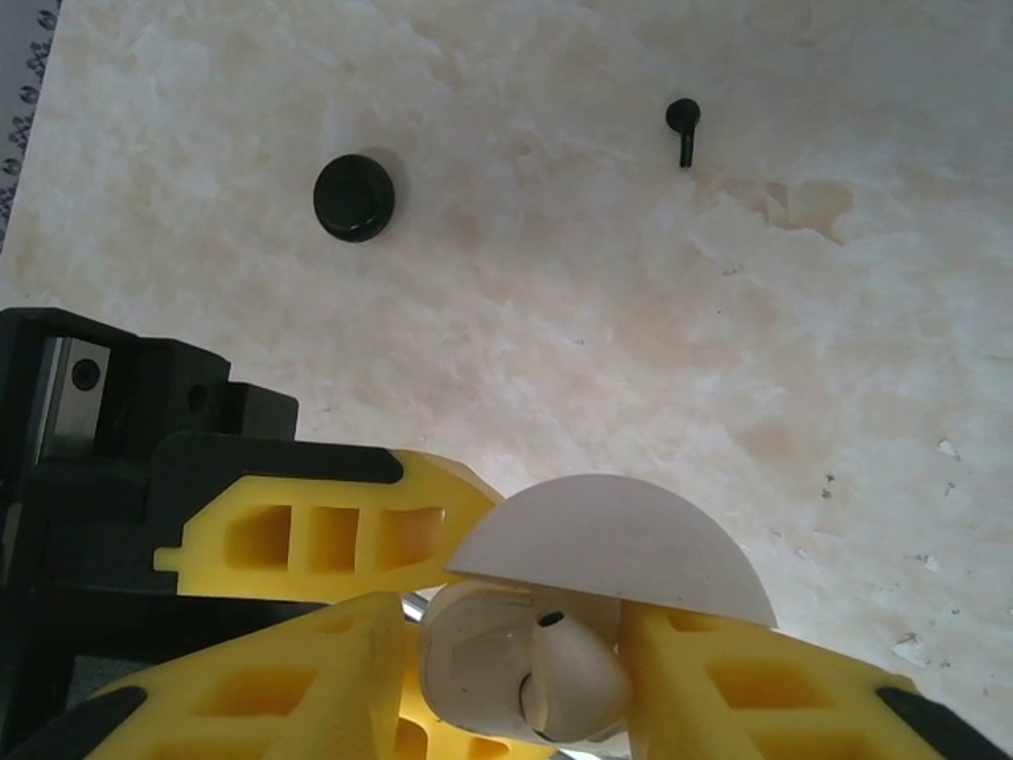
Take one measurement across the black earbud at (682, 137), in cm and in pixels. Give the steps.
True size ≈ 3.2 cm
Edges: (682, 98), (682, 167)
Apparent size = 167 - 98 = 69 px
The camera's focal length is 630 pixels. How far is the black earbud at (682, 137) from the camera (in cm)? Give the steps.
Distance from the camera = focal length × true size / apparent size = 630 × 3.2 / 69 = 29.2 cm
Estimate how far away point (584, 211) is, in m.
0.33
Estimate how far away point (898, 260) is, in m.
0.28
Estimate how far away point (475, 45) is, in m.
0.34
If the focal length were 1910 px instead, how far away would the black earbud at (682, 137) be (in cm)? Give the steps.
Distance from the camera = focal length × true size / apparent size = 1910 × 3.2 / 69 = 88.6 cm
